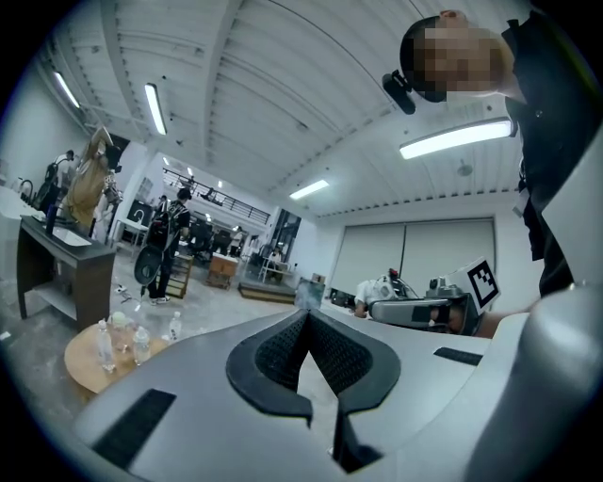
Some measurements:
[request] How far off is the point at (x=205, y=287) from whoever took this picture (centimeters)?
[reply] 269.9 cm
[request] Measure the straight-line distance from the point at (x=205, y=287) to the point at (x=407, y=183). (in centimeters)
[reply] 450.0 cm
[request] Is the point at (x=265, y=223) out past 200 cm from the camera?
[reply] yes
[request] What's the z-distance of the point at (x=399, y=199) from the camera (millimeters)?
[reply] 2544 mm
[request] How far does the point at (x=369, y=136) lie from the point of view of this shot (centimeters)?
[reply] 138.6 cm
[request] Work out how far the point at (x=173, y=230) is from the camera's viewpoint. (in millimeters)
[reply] 1439 mm
